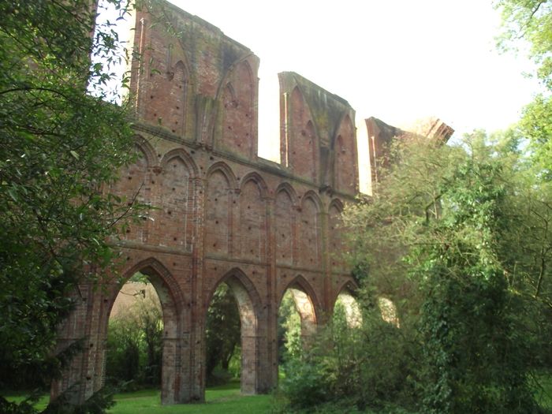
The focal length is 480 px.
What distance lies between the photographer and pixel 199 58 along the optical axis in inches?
629

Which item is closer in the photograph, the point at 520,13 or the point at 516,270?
the point at 516,270

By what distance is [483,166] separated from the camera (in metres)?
9.02

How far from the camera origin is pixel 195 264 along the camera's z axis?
13.9 meters

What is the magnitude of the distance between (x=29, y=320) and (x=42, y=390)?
2.43 meters

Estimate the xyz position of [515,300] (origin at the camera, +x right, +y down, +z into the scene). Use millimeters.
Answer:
(4258, 1670, 8562)

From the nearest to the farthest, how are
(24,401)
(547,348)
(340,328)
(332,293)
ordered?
(24,401)
(547,348)
(340,328)
(332,293)

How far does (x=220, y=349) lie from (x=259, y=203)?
10.3m

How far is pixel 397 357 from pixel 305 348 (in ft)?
14.7

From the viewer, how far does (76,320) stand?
1133 cm

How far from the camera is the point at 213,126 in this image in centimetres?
1555

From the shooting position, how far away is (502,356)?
27.4 feet

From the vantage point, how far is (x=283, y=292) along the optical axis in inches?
660

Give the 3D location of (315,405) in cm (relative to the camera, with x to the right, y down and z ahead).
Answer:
(91, 463, 1121)

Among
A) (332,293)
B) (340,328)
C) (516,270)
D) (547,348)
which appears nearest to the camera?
(516,270)

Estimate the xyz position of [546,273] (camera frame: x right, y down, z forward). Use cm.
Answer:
(507, 124, 900)

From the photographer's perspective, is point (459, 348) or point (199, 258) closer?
point (459, 348)

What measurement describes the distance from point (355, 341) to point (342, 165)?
10.9m

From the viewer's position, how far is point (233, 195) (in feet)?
52.1

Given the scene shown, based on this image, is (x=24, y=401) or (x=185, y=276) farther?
(x=185, y=276)

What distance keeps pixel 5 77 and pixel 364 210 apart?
12.1 meters

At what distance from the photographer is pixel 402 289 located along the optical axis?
13.5 m

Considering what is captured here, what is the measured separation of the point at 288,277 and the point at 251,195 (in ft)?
10.5
